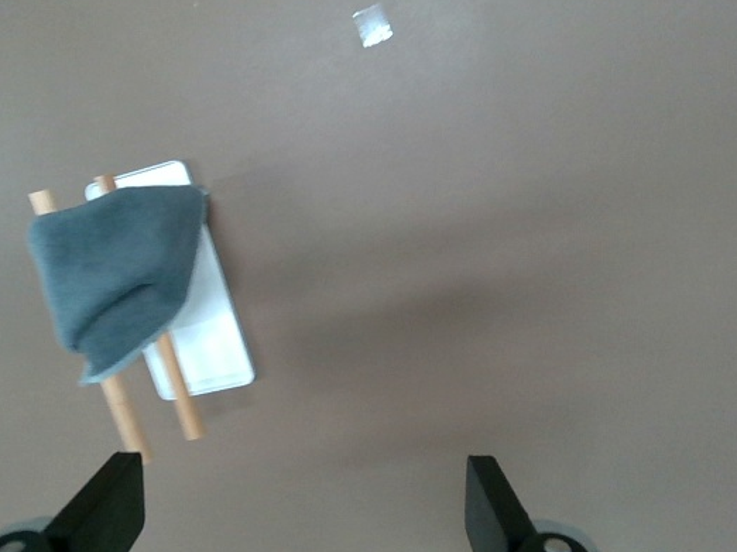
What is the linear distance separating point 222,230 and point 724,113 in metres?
0.472

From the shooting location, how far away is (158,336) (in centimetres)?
45.6

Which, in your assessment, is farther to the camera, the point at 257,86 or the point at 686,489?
the point at 686,489

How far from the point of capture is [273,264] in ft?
1.792

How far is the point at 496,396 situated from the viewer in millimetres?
571

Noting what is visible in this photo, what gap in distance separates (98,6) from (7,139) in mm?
163

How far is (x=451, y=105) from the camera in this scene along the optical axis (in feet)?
1.631

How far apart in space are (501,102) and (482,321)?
0.687 feet

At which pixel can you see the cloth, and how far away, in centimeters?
(119, 273), 41.4 centimeters

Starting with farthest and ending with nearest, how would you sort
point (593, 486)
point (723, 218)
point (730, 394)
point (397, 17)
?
point (593, 486), point (730, 394), point (723, 218), point (397, 17)

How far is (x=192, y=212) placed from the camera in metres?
0.490

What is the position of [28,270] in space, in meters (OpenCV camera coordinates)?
(-0.361, -0.006, 0.562)

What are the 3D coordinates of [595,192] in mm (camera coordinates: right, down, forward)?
(209, -77, 512)

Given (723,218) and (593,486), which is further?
(593,486)

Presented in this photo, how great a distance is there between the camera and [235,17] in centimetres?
48.5

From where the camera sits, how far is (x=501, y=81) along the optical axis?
1.606ft

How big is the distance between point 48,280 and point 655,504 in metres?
0.626

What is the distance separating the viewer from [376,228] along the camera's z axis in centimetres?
53.1
